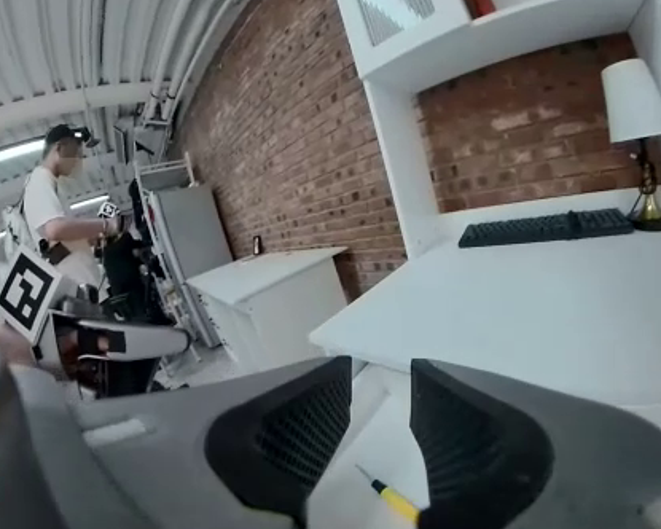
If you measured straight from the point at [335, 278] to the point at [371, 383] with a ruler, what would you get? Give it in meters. 0.746 m
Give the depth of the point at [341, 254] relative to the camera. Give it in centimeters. 128.2 cm
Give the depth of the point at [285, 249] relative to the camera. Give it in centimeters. 167.4 cm
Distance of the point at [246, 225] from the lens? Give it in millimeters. 2006 mm
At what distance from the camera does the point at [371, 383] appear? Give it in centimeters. 45.2 cm
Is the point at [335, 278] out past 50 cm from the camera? yes
